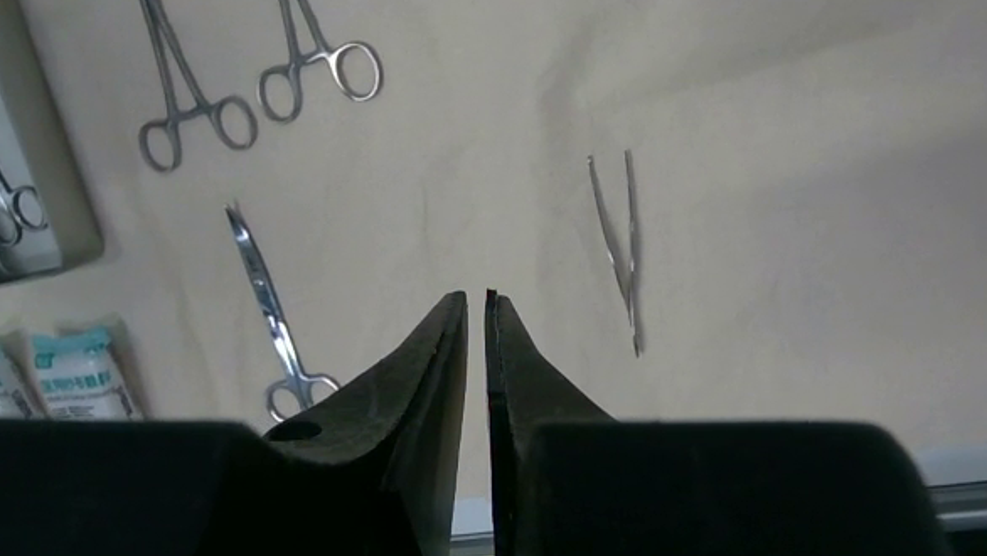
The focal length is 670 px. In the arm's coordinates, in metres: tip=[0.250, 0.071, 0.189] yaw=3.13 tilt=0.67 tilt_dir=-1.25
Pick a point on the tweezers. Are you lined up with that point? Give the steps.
Tweezers: at (634, 241)
Spot straight below the gripper: (584, 177)
Gap right in the image ≈ 0.024 m
Gap up in the image ≈ -0.031 m
Image right, in the arm's axes = (cos(yaw), sin(yaw)) = (cos(3.13), sin(3.13)) = (-1.000, 0.012)
Image up, in the arm's axes = (-sin(yaw), cos(yaw)) = (-0.012, -1.000)
Move = gap right × image right + gap up × image up = 0.024 × (-1.000, 0.012) + (-0.031) × (-0.012, -1.000) = (-0.024, 0.031) m
Target = tip + move = (0.250, 0.071) + (-0.024, 0.031) = (0.226, 0.102) m
Length of the move = √((-0.024)² + 0.031²) = 0.039 m
Lined up (within 0.02 m)? 0.039 ≥ 0.02, so no
